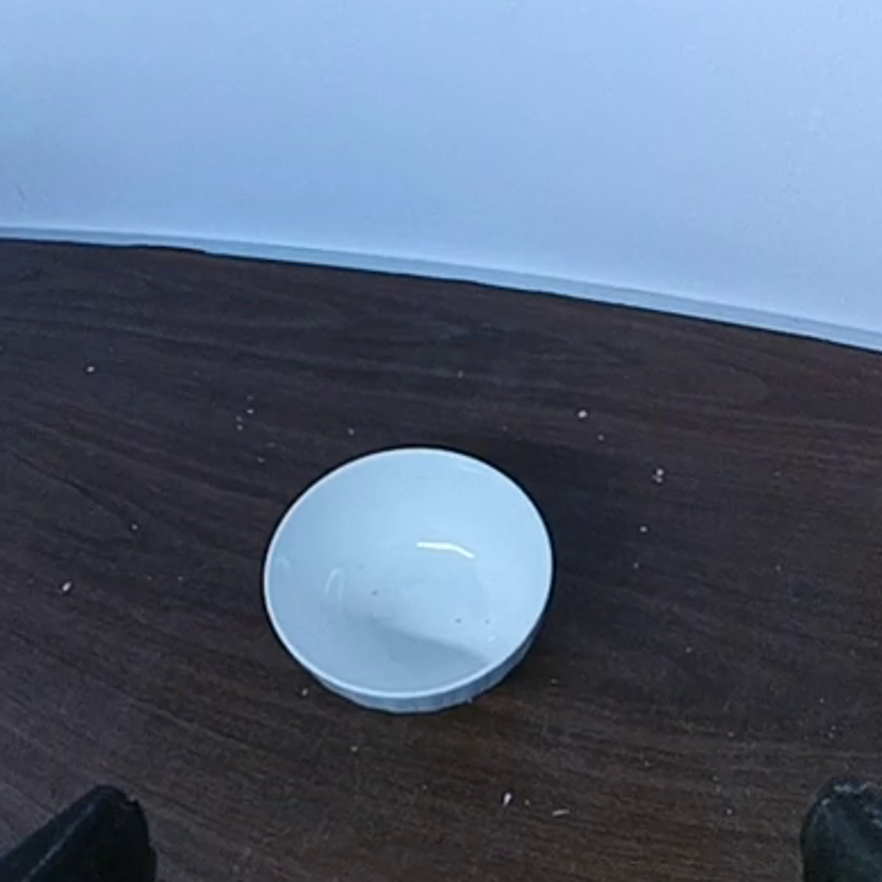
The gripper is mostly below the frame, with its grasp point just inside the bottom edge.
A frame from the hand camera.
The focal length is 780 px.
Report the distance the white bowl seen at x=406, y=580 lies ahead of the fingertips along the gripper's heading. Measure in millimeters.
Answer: Approx. 237 mm.
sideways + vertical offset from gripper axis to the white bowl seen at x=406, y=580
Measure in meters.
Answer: Left 0.028 m and down 0.124 m.
